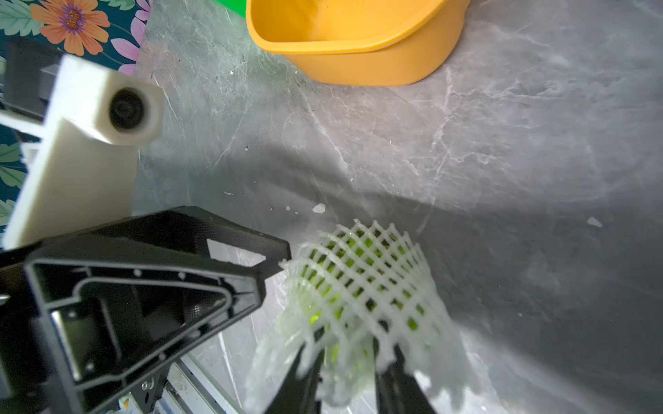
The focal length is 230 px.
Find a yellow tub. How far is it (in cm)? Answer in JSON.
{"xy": [351, 42], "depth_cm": 13.2}
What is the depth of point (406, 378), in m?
0.07
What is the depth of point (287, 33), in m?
0.20
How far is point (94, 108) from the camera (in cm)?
9.8
